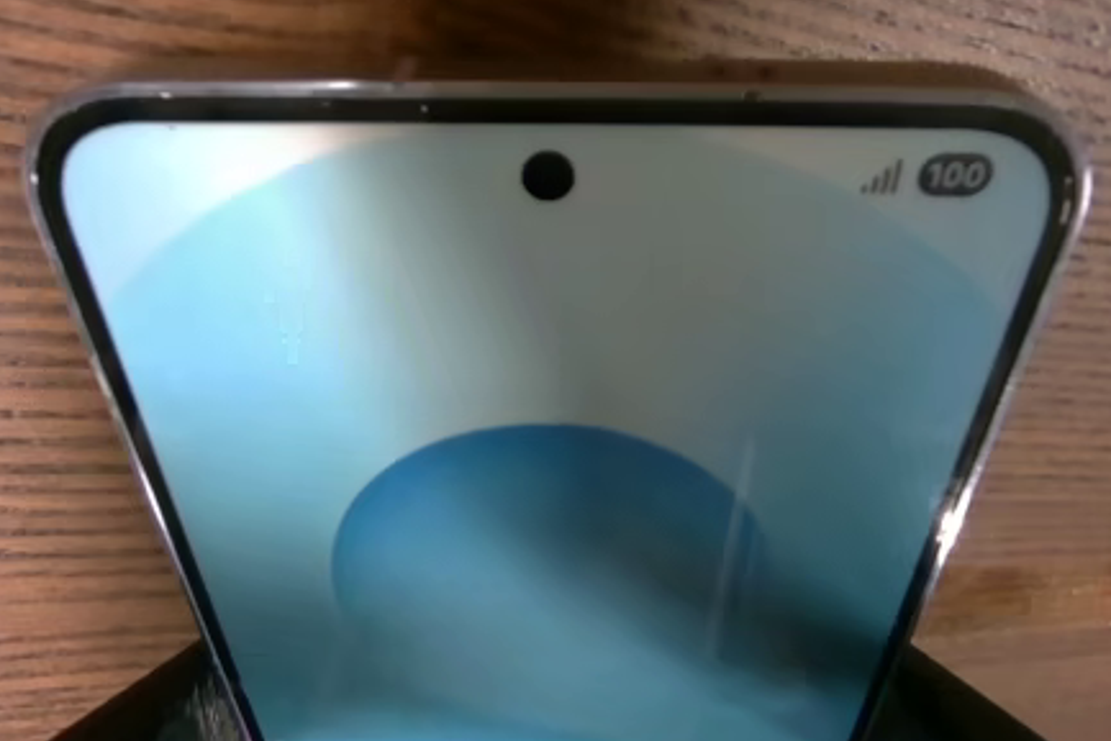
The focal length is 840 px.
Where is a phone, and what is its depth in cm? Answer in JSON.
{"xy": [563, 342], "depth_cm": 6.1}
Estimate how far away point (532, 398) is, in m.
0.064
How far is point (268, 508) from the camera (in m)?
0.070
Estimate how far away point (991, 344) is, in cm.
6.3
